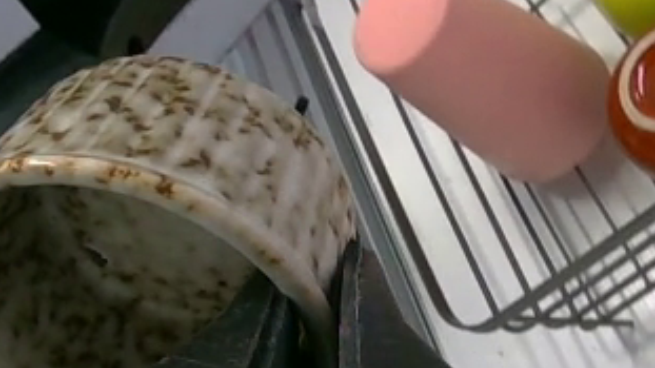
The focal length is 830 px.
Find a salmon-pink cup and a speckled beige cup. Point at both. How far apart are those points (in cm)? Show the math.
Salmon-pink cup: pixel (491, 72), depth ~ 39.6 cm
Speckled beige cup: pixel (159, 177), depth ~ 11.2 cm
Gap in the image plane ~ 10.3 cm
Depth gap = 39.6 - 11.2 = 28.4 cm
Total distance = sqrt(gap in the image plane**2 + depth gap**2) = sqrt(10.3**2 + 28.4**2) = 30.2 cm
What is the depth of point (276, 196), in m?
0.124
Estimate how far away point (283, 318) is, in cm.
11.0
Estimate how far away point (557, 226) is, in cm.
47.5
